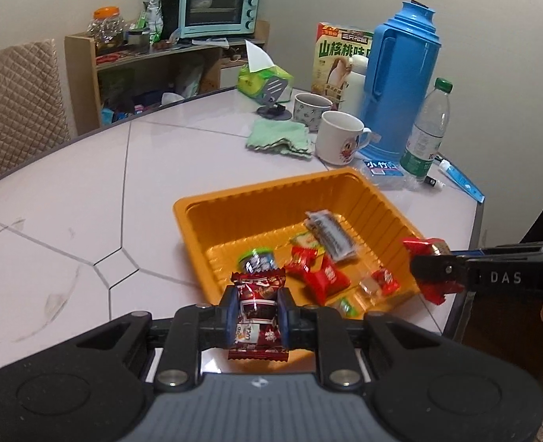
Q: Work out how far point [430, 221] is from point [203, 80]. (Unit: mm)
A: 1203 mm or so.
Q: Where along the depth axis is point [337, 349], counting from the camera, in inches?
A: Its depth is about 2.8 in.
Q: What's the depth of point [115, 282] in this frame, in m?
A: Roughly 0.308 m.
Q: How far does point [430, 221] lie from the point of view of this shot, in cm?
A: The camera is 48.4 cm from point [430, 221].
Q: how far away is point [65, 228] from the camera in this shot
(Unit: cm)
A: It's 34.7 cm away.
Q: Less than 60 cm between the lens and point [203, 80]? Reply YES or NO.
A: NO.
